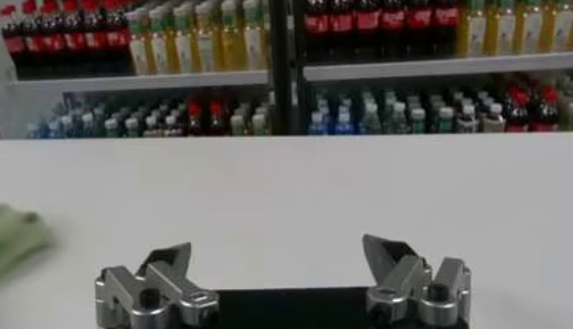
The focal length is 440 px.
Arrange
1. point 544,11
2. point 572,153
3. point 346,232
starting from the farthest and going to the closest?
point 544,11 > point 572,153 > point 346,232

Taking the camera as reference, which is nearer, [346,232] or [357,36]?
[346,232]

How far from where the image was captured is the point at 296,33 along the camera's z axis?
4.286 ft

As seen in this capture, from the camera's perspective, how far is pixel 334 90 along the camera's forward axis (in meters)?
1.564

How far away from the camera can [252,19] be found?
4.297 feet

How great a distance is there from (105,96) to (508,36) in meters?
1.392

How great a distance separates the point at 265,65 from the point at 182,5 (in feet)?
1.082

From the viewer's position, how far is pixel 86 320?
32.9 cm

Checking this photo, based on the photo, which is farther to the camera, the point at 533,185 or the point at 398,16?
the point at 398,16

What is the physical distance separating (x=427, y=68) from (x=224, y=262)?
3.485 feet

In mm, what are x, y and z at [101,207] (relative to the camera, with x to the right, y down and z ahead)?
(-202, 47, 471)

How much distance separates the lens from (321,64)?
1.303 m

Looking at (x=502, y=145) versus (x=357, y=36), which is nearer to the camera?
(x=502, y=145)

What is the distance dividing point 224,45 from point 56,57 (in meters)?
0.574

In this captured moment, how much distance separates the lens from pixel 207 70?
1.367 metres

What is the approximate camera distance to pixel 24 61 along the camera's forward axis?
1.430 metres

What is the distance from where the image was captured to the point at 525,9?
121.2 centimetres

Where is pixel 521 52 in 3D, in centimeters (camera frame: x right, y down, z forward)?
(66.3, -31.6, 125.4)

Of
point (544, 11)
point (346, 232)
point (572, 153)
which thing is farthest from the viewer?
point (544, 11)

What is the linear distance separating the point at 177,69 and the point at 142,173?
3.037ft

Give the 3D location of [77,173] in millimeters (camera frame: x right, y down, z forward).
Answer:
(-266, 11, 549)

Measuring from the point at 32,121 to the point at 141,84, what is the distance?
1.850 ft

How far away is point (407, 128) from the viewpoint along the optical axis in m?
1.367
